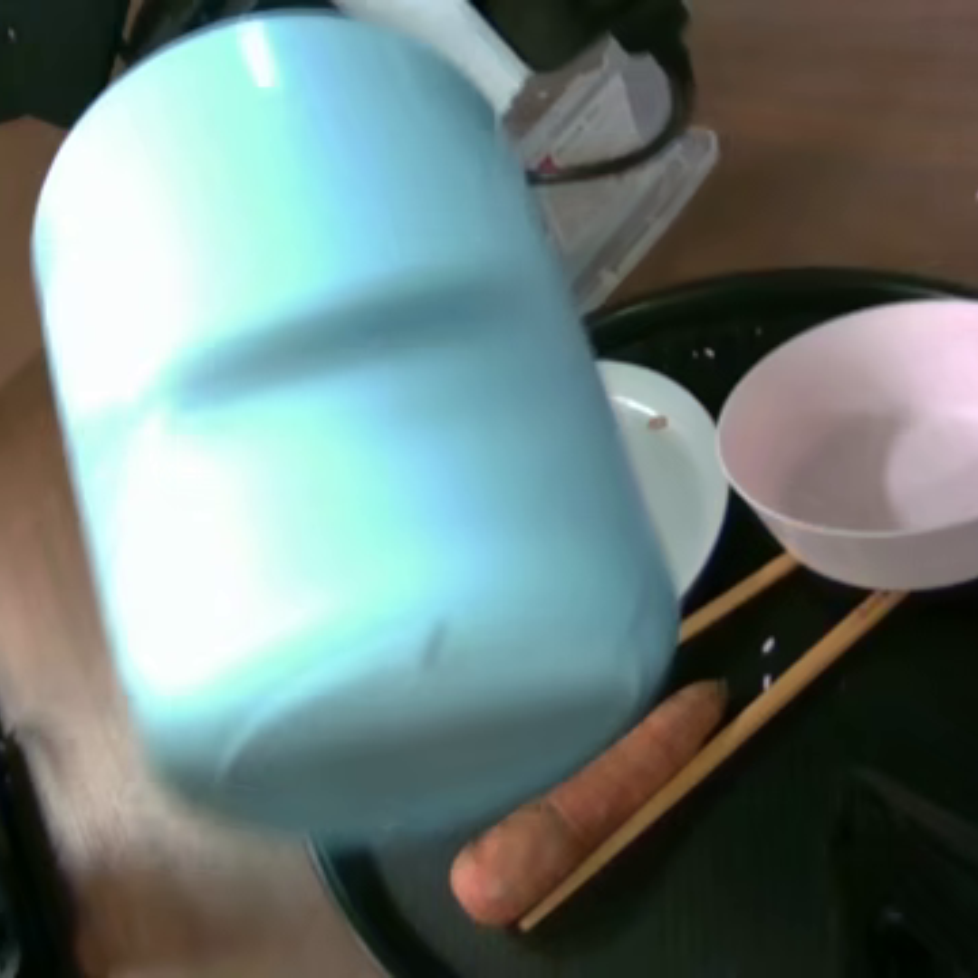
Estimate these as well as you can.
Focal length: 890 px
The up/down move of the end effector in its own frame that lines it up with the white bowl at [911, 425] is 2 inches down.
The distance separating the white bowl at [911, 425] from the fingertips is 14 inches.
